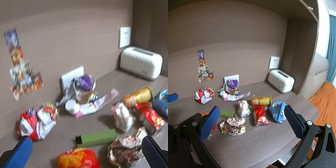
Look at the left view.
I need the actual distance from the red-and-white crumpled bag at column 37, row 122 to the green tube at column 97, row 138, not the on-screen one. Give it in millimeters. I'd say 135 millimeters.
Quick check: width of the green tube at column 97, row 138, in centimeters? Close to 3.0 centimeters.
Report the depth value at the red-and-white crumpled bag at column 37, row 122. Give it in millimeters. 280 millimeters from the camera.
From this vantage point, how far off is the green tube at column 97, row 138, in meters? It's about 0.276 meters away.
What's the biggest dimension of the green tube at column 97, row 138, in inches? Best guess, 3.7 inches.
